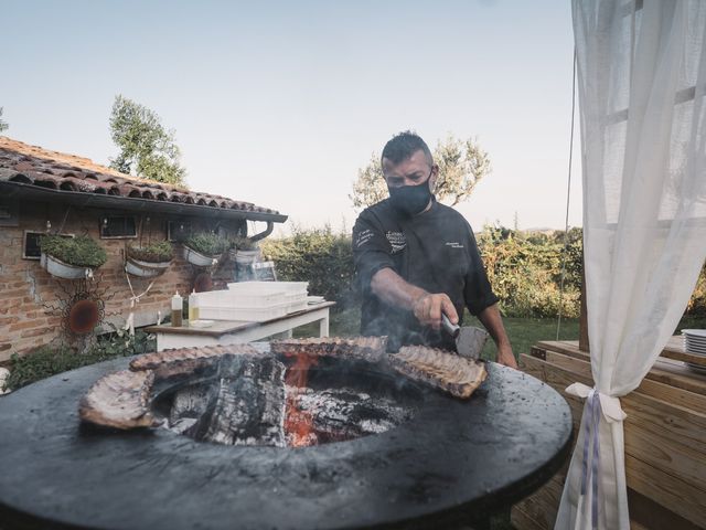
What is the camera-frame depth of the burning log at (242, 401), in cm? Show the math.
Edge pixels: (189, 431), (284, 431)
Physical span across the view ≈ 31.0 cm
Span in pixels = 284 - 189 = 95 px
Focal length ≈ 430 px
Distance = focal length × physical span / span in pixels = 430 × 31.0 / 95 = 140.3 cm
